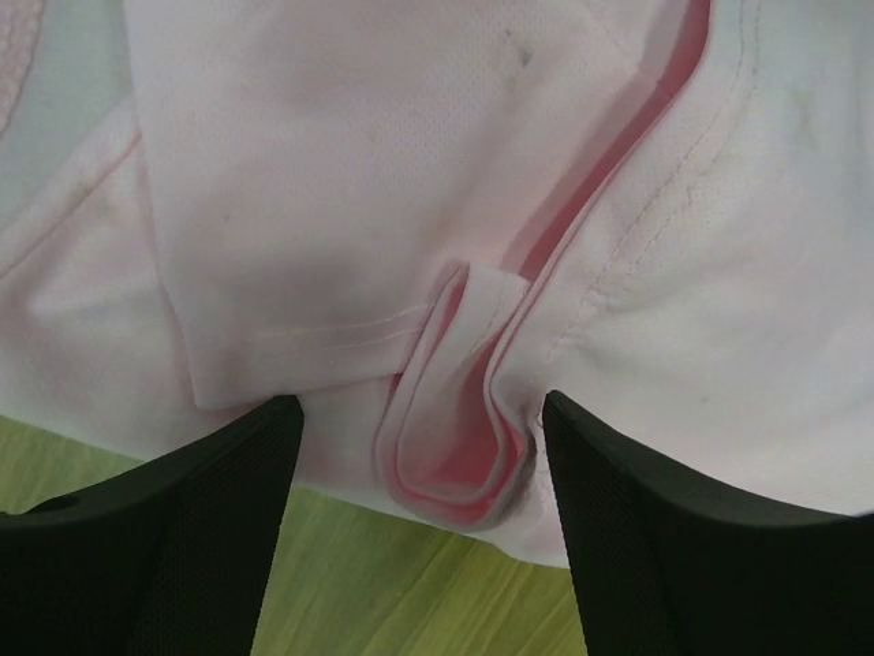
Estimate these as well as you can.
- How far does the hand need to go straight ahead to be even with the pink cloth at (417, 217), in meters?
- About 0.024 m
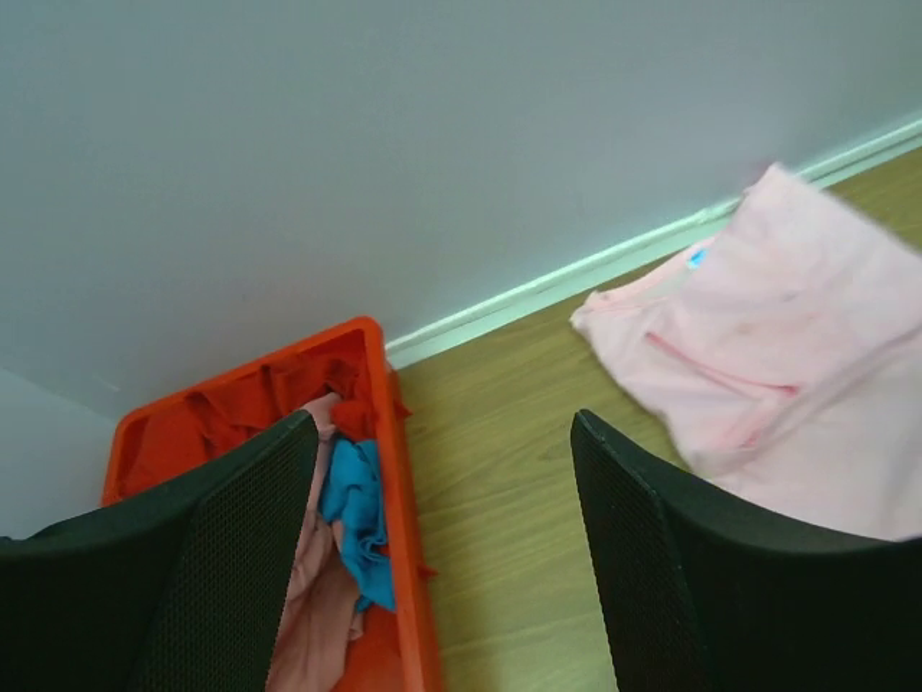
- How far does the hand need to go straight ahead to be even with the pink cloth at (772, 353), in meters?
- About 0.196 m
